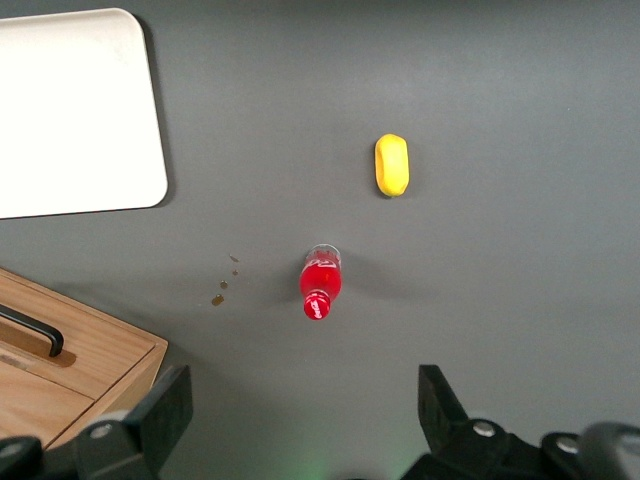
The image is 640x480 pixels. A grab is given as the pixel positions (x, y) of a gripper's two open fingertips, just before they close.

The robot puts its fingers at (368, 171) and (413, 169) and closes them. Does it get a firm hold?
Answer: Yes

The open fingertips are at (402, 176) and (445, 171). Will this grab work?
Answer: No

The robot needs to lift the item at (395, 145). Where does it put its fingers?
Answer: [[368, 167], [412, 163]]

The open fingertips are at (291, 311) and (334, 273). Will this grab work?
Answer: Yes

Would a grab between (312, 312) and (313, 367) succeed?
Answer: No

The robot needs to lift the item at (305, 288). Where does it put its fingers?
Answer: [[297, 299], [338, 300]]

